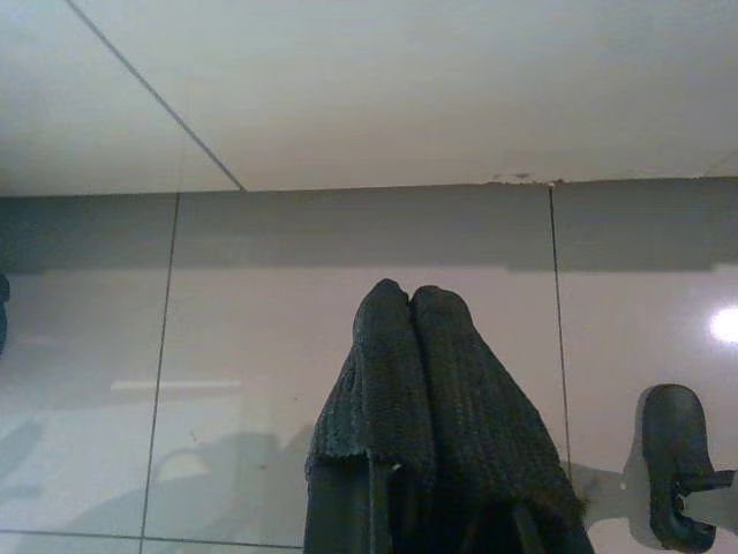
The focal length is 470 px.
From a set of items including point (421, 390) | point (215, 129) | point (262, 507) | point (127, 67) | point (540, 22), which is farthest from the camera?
point (262, 507)

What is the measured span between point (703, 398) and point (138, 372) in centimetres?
79.8

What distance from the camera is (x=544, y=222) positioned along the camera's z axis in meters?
0.66

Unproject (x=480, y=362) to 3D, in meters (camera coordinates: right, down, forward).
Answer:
(0.016, 0.013, 0.072)

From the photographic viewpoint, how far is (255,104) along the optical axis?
18.01 inches

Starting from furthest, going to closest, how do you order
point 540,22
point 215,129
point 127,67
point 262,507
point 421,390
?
point 262,507 → point 215,129 → point 127,67 → point 540,22 → point 421,390

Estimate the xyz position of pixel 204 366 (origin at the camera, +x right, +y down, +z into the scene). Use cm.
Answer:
(-25.6, 13.4, 70.8)

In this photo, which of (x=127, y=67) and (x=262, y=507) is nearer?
(x=127, y=67)

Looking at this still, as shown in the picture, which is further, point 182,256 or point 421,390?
point 182,256

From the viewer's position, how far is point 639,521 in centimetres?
58.0

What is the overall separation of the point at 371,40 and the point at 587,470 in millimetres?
562

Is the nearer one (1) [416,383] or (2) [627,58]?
(1) [416,383]

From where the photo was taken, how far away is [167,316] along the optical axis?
0.73 m

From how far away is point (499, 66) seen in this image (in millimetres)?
390

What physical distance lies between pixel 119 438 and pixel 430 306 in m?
0.77

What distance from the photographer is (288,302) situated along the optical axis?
0.71 meters

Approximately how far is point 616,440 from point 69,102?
2.421ft

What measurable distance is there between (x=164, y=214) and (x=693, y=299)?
80.0 cm

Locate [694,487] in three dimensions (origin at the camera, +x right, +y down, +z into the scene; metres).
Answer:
(0.376, 0.245, 0.543)

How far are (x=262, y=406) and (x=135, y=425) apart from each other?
202 mm

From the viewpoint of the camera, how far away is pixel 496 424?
6.2cm

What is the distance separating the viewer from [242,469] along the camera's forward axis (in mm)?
670

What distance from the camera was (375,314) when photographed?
0.258 ft
